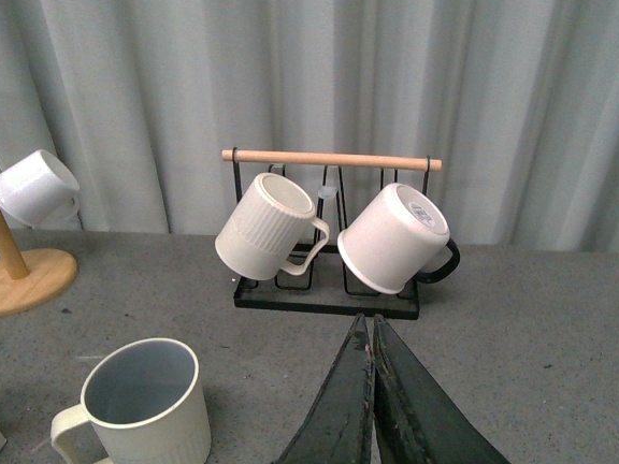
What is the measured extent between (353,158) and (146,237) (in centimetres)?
37.0

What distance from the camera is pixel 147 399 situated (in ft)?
1.226

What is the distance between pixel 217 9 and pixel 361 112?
22.9 centimetres

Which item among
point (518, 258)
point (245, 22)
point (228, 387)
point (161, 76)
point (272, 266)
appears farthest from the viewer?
point (518, 258)

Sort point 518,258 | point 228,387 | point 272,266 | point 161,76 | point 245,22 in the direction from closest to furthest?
point 228,387 < point 272,266 < point 245,22 < point 161,76 < point 518,258

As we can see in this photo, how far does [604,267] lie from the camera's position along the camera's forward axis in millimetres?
597

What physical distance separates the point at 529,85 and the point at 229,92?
0.383m

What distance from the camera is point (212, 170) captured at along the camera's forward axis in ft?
2.041

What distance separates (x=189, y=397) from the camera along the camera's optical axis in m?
0.307

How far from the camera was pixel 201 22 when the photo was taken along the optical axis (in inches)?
20.13

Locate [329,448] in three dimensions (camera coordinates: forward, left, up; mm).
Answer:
(62, -3, -31)

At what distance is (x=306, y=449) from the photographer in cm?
6.2

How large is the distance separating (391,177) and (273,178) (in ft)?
0.493

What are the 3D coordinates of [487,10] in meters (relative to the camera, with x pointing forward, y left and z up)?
(0.516, -0.220, 0.275)

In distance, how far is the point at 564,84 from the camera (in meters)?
0.560

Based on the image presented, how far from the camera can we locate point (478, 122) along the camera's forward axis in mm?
586

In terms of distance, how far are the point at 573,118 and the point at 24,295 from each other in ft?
2.480

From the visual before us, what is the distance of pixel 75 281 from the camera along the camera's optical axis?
0.581 metres

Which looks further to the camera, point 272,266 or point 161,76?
point 161,76

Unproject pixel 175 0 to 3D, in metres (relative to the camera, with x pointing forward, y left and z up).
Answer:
(0.507, 0.159, 0.275)

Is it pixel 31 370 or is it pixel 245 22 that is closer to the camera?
pixel 31 370

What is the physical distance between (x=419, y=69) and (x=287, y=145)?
0.207 meters

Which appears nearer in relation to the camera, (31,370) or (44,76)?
(31,370)
